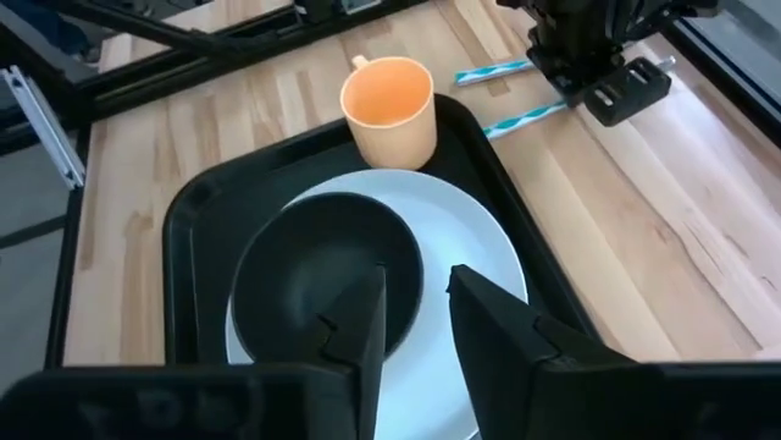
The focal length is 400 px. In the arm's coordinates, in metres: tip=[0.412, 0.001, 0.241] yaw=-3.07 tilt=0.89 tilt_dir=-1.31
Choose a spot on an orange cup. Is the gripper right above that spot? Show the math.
Orange cup: at (391, 110)
Going straight down, the gripper lands at: (472, 388)
Offset right in the picture ~ -0.053 m
Offset up in the picture ~ 0.256 m
Picture right, in the arm's axes = (cos(yaw), sin(yaw)) = (cos(-3.07), sin(-3.07)) = (-0.997, -0.072)
Picture up, in the arm's axes = (-sin(yaw), cos(yaw)) = (0.072, -0.997)
Move = offset right * picture right + offset up * picture up = -0.053 * (-0.997, -0.072) + 0.256 * (0.072, -0.997) = (0.071, -0.251) m
Goal = tip + move = (0.412, 0.001) + (0.071, -0.251) = (0.483, -0.250) m
Length of the move = sqrt(0.071**2 + (-0.251)**2) = 0.261 m
Lined up (within 0.02 m)? 0.261 >= 0.02, so no
